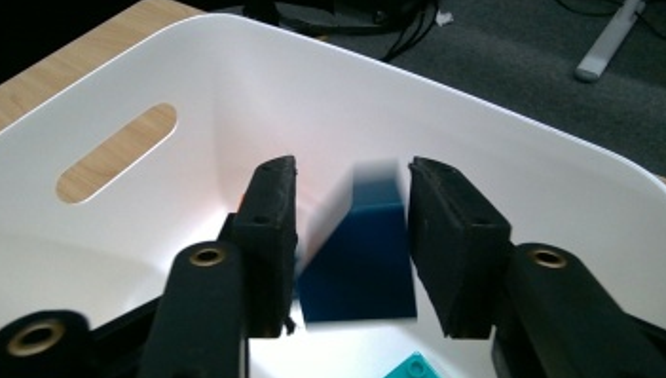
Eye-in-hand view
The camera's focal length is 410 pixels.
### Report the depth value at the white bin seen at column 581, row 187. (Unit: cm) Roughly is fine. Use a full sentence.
The range from the camera to the white bin seen at column 581, row 187 is 16 centimeters.

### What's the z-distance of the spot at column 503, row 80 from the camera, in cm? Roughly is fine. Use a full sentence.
From the lens, the spot at column 503, row 80 is about 139 centimeters away.

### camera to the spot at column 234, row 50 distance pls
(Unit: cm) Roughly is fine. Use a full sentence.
The range from the camera to the spot at column 234, row 50 is 24 centimeters.

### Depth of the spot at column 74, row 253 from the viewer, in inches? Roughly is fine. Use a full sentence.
The spot at column 74, row 253 appears at a camera distance of 9 inches.

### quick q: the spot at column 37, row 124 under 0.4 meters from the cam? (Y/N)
Y.

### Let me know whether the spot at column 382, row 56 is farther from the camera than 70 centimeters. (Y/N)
Y.

